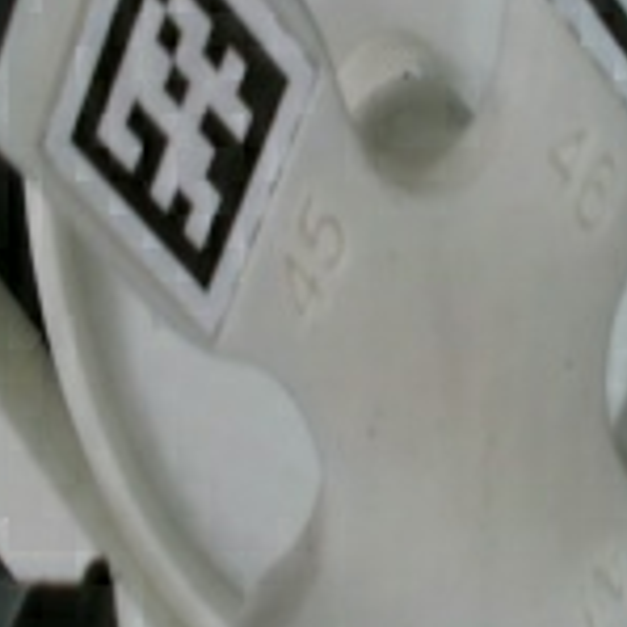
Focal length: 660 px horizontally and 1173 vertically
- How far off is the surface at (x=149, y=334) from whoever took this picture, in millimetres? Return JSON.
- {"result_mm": 207}
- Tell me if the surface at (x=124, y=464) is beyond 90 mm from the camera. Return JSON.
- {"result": true}
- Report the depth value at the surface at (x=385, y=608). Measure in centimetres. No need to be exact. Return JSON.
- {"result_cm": 10}
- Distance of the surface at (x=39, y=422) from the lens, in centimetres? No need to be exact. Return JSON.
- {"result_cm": 20}
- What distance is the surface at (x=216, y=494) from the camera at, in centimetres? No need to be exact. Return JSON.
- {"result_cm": 22}
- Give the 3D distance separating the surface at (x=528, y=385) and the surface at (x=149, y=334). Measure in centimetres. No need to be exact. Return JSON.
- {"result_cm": 14}
